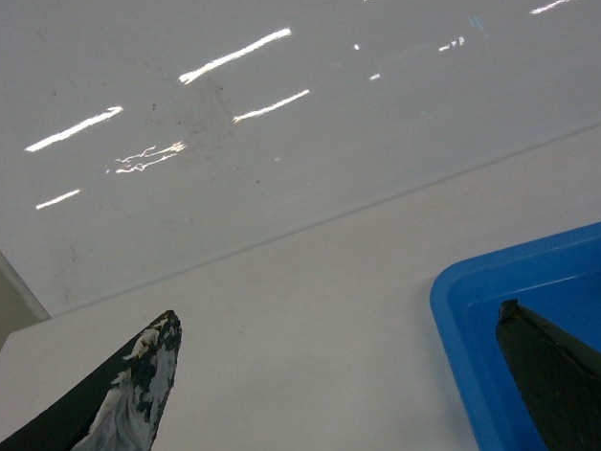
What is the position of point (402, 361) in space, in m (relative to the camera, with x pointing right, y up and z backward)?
(0.078, -0.105, -0.293)

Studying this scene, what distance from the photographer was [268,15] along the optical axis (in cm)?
37.2

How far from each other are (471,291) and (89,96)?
0.412 metres

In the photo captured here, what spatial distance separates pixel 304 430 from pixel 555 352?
0.256 meters

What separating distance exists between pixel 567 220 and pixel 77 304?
55.7cm

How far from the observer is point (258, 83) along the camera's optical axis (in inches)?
15.63

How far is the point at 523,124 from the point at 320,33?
0.229 meters

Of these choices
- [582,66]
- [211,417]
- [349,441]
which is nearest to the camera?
[349,441]

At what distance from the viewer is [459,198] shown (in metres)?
0.386

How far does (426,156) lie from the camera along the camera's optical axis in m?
0.417

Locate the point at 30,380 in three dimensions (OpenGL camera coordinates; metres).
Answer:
(-0.313, -0.180, -0.447)

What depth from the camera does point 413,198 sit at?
0.410 metres

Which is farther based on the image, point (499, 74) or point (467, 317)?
point (499, 74)

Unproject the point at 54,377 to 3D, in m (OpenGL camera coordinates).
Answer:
(-0.278, -0.172, -0.436)

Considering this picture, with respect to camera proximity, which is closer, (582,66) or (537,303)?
(537,303)

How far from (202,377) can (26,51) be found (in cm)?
36.4

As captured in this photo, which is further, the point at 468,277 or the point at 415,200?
the point at 415,200

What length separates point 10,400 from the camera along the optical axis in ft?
1.432

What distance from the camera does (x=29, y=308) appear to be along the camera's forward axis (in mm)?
510

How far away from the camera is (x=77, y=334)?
1.539 feet

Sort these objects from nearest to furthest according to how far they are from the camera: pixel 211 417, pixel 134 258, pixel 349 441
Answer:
pixel 349 441
pixel 211 417
pixel 134 258

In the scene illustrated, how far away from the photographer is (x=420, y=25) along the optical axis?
14.55 inches

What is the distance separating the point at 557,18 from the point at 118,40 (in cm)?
42.1
